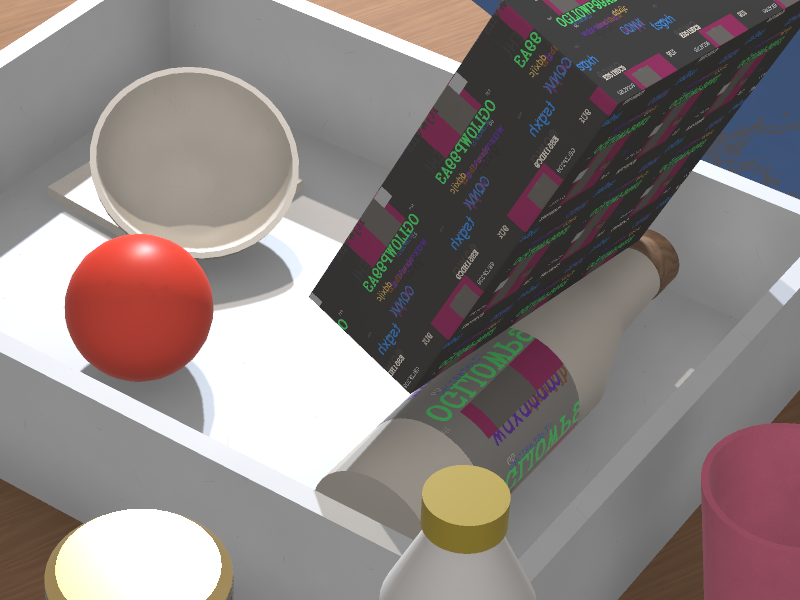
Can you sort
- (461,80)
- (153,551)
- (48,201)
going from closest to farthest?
1. (153,551)
2. (461,80)
3. (48,201)

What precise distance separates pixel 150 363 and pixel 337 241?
0.508 ft

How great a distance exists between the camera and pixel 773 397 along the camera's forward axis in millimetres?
1109

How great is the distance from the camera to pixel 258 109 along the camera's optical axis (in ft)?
3.96

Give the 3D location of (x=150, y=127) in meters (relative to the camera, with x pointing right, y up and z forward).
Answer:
(-0.123, 0.085, 1.210)

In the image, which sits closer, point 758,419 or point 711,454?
point 711,454

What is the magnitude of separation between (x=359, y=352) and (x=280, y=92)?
0.629 feet

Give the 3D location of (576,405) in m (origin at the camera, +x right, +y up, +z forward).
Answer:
(0.076, -0.046, 1.067)

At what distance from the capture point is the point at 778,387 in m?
1.11

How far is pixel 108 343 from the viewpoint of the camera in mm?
1083

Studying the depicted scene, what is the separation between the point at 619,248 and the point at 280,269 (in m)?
0.17

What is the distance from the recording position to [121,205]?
1188 millimetres

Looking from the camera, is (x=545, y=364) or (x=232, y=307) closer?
(x=545, y=364)

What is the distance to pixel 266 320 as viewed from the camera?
1160 millimetres

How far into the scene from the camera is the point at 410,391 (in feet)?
3.25

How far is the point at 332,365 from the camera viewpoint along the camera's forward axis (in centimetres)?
113.6

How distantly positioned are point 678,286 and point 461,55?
0.755 ft
